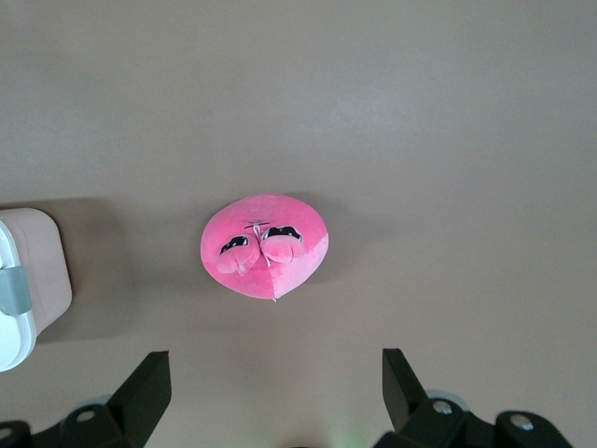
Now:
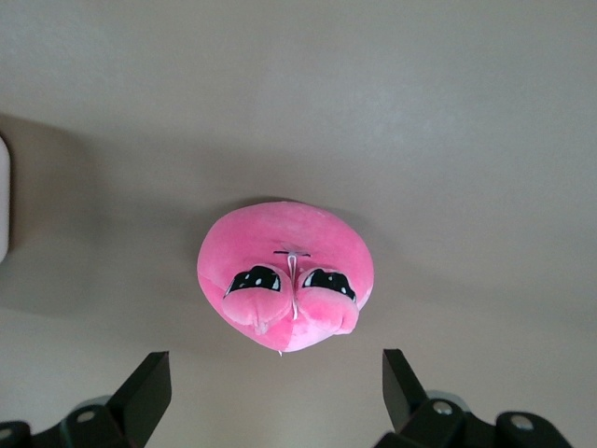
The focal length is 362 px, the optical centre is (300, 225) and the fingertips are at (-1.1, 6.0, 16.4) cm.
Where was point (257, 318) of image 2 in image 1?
[236, 263]
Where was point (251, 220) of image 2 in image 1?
[226, 214]
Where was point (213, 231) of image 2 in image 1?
[205, 230]
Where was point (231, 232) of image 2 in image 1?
[215, 225]
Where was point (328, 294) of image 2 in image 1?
[279, 238]
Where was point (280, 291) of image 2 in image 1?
[248, 245]
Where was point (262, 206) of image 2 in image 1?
[233, 204]
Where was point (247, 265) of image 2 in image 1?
[228, 240]
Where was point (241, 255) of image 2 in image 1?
[223, 236]
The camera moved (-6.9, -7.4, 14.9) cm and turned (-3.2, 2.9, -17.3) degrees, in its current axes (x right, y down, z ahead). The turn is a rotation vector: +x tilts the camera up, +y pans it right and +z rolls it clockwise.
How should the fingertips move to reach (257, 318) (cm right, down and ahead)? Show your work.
Same point in image 1: (236, 263)
Lens distortion: small
With the camera's turn undone = (236, 263) rotated by (3.2, -2.9, 17.3) degrees = (212, 220)
Disparity in y = 220 − 318 = -98 px
Pixels from centre = 220 − 225 = -5 px
Depth = (focal length × move down − pixels from centre × move ahead) ÷ disparity = (362 × (-7.4) − (-5) × 14.9) ÷ (-98) = (-2678.8 − (-74.5)) ÷ (-98) = -2604.3 ÷ (-98) = 26.6 cm
Right of the camera = (x − centre x) × depth ÷ focal length = (257 − 300) × 26.6 ÷ 362 = -3.2 cm
Down from the camera = (y − centre y) × depth ÷ focal length = (318 − 225) × 26.6 ÷ 362 = 6.8 cm
Offset = (right, down, depth) − fingertips = (-3.2, 6.8, 26.6) − (-1.1, 6.0, 16.4) = (-2.1, 0.8, 10.2) cm
Between the fingers? no
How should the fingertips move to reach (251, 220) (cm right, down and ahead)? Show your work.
Same point in image 1: (226, 214)
Lens distortion: small
With the camera's turn undone = (226, 214) rotated by (3.2, -2.9, 17.3) degrees = (216, 169)
Disparity in y = 169 − 220 = -51 px
Pixels from centre = 169 − 225 = -56 px
Depth = (focal length × move down − pixels from centre × move ahead) ÷ disparity = (362 × (-7.4) − (-56) × 14.9) ÷ (-51) = (-2678.8 − (-834.4)) ÷ (-51) = -1844.4 ÷ (-51) = 36.2 cm
Right of the camera = (x − centre x) × depth ÷ focal length = (251 − 300) × 36.2 ÷ 362 = -4.9 cm
Down from the camera = (y − centre y) × depth ÷ focal length = (220 − 225) × 36.2 ÷ 362 = -0.5 cm
Offset = (right, down, depth) − fingertips = (-4.9, -0.5, 36.2) − (-1.1, 6.0, 16.4) = (-3.8, -6.5, 19.8) cm
Between the fingers? no
